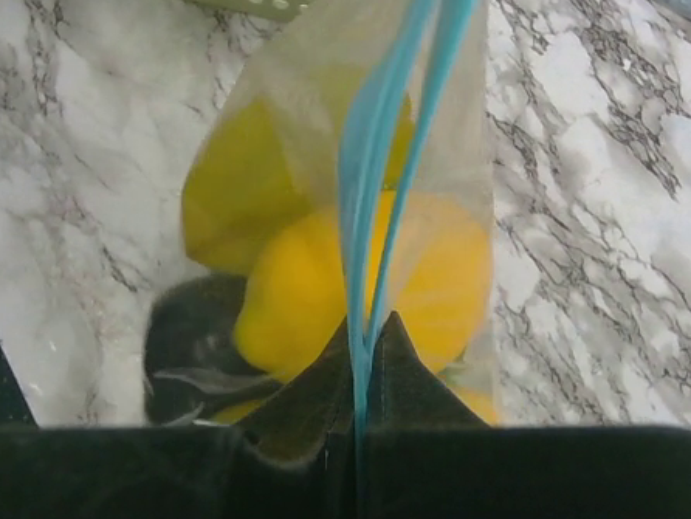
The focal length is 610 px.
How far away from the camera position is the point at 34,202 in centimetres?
34.4

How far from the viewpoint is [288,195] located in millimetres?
195

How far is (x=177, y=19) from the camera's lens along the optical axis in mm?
365

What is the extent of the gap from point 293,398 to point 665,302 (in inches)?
12.68

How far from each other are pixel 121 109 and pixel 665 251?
13.00 inches

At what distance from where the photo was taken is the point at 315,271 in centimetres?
17.5

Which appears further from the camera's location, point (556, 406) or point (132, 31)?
point (132, 31)

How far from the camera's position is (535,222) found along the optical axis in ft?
1.15

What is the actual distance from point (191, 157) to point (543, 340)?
225mm

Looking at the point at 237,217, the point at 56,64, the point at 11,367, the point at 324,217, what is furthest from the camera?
the point at 56,64

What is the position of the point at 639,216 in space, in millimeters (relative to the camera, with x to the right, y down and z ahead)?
(179, -26, 355)

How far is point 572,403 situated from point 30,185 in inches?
12.73

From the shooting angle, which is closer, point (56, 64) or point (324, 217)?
point (324, 217)

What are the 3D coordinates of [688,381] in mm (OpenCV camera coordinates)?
(200, 72, 338)

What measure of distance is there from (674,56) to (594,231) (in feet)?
0.45

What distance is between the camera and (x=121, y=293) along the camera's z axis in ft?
1.11

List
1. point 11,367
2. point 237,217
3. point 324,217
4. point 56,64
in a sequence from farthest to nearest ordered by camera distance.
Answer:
point 56,64 → point 11,367 → point 237,217 → point 324,217

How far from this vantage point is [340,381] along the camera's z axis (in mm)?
98

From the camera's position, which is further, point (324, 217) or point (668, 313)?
point (668, 313)

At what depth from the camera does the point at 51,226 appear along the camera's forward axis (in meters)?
0.34

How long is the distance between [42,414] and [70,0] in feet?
0.77

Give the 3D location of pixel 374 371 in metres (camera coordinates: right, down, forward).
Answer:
(0.005, 0.019, 0.104)

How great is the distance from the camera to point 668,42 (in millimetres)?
376
